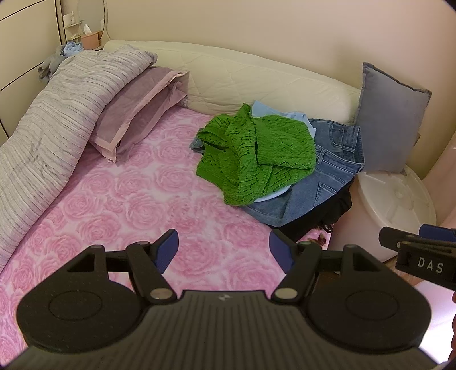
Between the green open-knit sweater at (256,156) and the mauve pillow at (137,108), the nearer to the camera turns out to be the green open-knit sweater.
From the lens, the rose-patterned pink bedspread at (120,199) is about 60.2 cm away.
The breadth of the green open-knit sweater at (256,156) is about 36.8 cm.
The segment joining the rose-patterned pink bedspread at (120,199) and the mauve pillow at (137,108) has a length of 32.6 cm.
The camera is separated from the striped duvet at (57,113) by 58.3 cm.
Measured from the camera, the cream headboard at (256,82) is 72.5 cm away.
